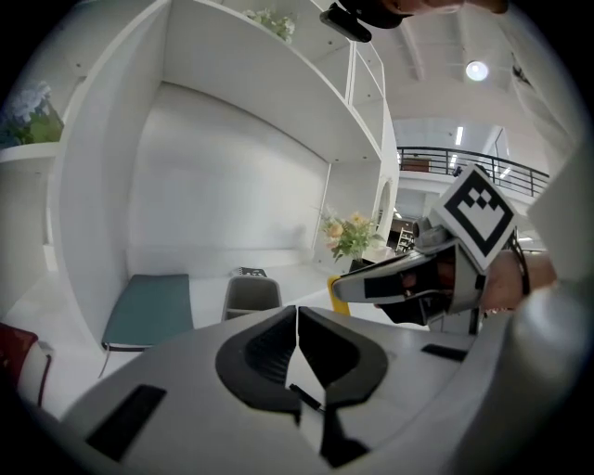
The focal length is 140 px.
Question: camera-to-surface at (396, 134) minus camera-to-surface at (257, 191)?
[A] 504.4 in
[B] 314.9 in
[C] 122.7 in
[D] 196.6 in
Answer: C

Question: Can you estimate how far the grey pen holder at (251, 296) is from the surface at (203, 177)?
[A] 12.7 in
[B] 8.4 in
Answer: A

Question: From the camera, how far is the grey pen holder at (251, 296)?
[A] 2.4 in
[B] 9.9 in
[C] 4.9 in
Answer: B

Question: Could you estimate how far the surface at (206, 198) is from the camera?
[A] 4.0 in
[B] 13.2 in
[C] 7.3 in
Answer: B

